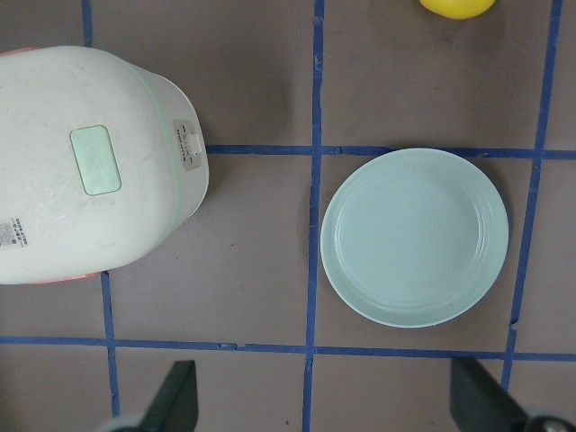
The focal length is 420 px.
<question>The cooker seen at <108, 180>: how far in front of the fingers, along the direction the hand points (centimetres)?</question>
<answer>13.1 cm</answer>
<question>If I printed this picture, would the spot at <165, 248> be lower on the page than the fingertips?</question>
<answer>no</answer>
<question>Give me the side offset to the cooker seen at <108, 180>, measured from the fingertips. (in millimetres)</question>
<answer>136 mm left</answer>
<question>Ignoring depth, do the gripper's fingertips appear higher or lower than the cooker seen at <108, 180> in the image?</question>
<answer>lower</answer>
